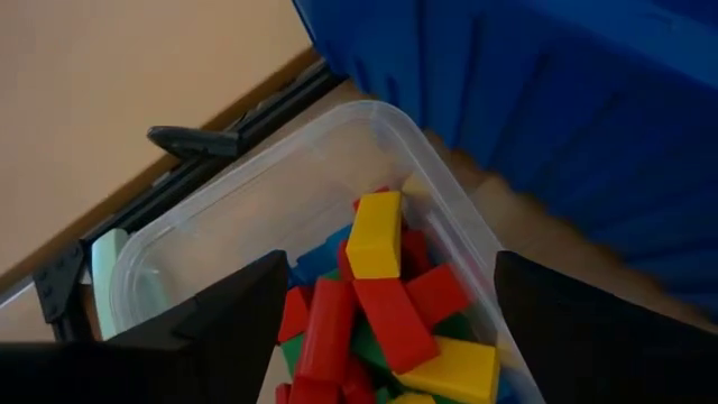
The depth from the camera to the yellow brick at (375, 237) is 223 mm.
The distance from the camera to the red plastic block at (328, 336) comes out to 225 mm.
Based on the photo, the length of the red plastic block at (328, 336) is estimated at 60 mm.
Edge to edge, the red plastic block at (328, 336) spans 28 mm.
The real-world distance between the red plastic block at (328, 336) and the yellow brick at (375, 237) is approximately 68 mm.
